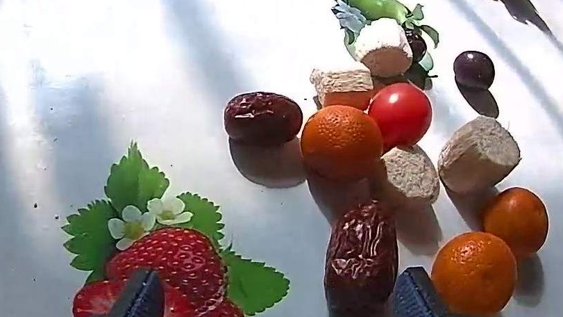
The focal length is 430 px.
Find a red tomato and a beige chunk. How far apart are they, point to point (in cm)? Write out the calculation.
Red tomato: pixel (399, 108), depth ≈ 17.6 cm
Beige chunk: pixel (480, 154), depth ≈ 17.1 cm
Difference across the image ≈ 4.1 cm
Depth difference = 17.6 - 17.1 = 0.5 cm
Distance = √(difference across the image² + depth difference²) = √(4.1² + 0.5²) = 4.1 cm
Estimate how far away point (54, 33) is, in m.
0.180
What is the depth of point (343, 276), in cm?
13.7
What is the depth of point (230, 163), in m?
0.169
